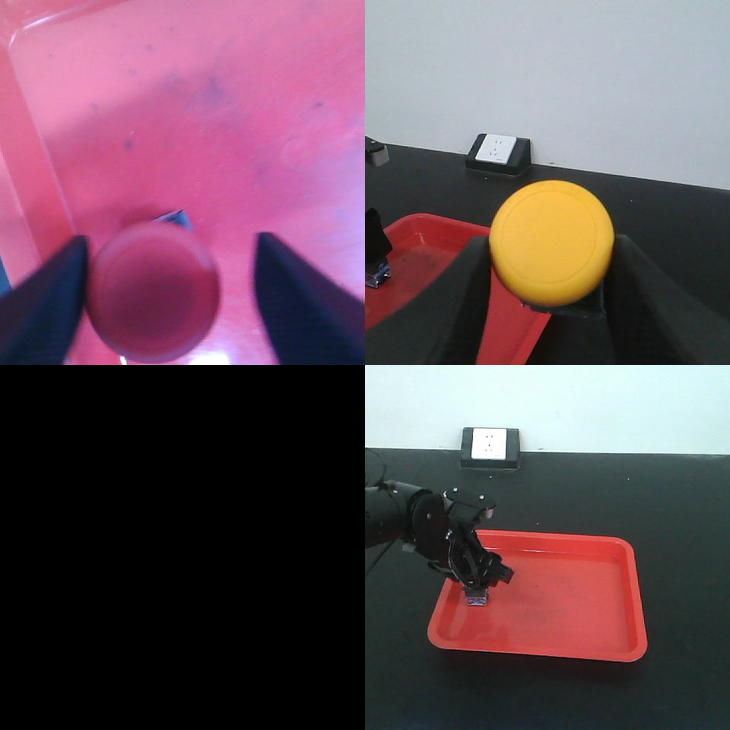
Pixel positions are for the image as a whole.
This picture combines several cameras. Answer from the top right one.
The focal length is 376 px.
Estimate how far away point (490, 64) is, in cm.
92.9
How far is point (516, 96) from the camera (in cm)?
93.8
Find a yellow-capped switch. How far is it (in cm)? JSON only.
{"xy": [552, 228], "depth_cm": 11.0}
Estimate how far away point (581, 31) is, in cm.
82.4
